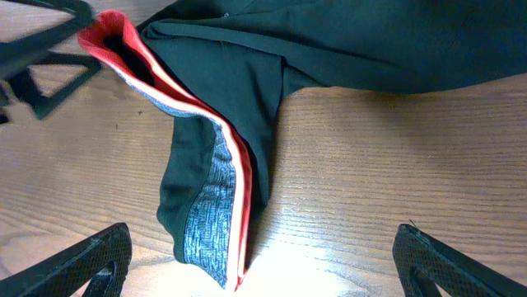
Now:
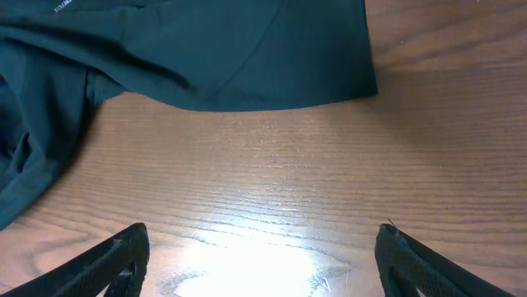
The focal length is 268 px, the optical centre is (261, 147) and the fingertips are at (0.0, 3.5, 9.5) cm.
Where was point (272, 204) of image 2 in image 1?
[290, 223]
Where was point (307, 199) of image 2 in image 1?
[326, 220]
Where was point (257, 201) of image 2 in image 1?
[277, 220]
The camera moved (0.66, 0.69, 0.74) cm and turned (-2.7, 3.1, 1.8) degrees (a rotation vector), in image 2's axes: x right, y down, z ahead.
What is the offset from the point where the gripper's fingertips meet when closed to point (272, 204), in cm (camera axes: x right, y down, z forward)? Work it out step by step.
In image 1: (290, 223)
Lens distortion: small
With the camera's turn undone = (290, 223) rotated by (2.7, -3.1, -1.8) degrees = (277, 209)
Parallax in x = 277 − 272 = 5 px, too small to triangulate
Depth by eye ≈ 26.0 cm
Right of the camera = (x − centre x) × depth / focal length = (272 − 261) × 26.0 / 268 = 1.1 cm
Down from the camera = (y − centre y) × depth / focal length = (204 − 147) × 26.0 / 268 = 5.5 cm
Offset = (right, down, depth) − fingertips = (1.1, 5.5, 26.0) − (0.0, 3.5, 9.5) = (1.1, 2.0, 16.5) cm
Is that point where the fingertips would close? no
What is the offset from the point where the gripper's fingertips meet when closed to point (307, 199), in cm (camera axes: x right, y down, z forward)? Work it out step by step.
In image 1: (326, 220)
Lens distortion: small
With the camera's turn undone = (326, 220) rotated by (2.7, -3.1, -1.8) degrees = (312, 204)
Parallax in x = 312 − 307 = 5 px, too small to triangulate
Depth by eye ≈ 25.3 cm
Right of the camera = (x − centre x) × depth / focal length = (307 − 261) × 25.3 / 268 = 4.3 cm
Down from the camera = (y − centre y) × depth / focal length = (199 − 147) × 25.3 / 268 = 4.9 cm
Offset = (right, down, depth) − fingertips = (4.3, 4.9, 25.3) − (0.0, 3.5, 9.5) = (4.3, 1.4, 15.8) cm
Is that point where the fingertips would close? no
